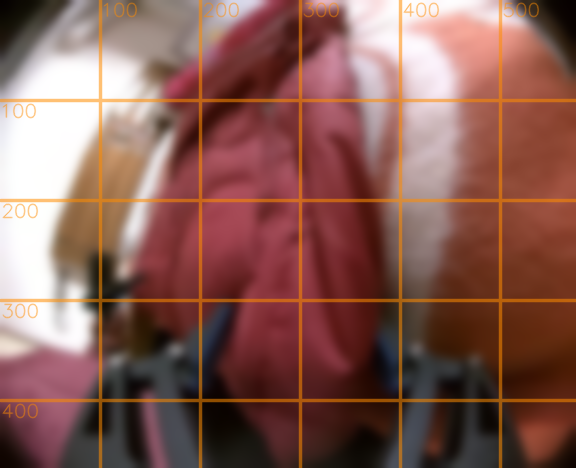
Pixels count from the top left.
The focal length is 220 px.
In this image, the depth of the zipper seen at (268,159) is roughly 15.2 centimeters.
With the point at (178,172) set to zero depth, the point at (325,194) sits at -25.5 centimeters.
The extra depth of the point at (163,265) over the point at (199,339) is 18.8 centimeters.
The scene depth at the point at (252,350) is 9.0 centimeters.
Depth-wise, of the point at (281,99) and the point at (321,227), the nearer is the point at (321,227).
